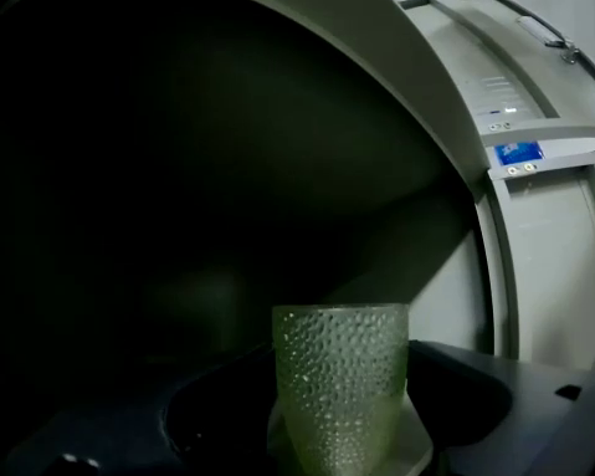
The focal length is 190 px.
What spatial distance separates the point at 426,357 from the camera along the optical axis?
0.05 m

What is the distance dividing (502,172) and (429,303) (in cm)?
15.4

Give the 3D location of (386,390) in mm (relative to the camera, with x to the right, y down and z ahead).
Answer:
(37, 69, 62)

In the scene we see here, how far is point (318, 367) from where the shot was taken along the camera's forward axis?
66mm

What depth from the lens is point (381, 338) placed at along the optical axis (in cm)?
6.5

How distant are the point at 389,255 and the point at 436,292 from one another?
0.08m

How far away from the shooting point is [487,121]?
10.1 centimetres

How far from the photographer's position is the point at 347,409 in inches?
2.40

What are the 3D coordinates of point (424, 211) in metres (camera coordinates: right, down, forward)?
(0.149, -0.034, 0.191)

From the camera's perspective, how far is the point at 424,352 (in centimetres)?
5.7

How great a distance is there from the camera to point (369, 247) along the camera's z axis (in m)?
0.26

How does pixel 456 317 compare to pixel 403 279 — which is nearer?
pixel 456 317

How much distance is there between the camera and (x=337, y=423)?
60mm

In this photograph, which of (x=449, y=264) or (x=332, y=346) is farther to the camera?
(x=449, y=264)

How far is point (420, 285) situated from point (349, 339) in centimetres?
17.2

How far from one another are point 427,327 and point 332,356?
175 mm

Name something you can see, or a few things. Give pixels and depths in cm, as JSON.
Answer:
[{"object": "pale green dimpled cup", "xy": [342, 390], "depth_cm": 6.2}]

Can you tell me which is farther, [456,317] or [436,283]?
[436,283]
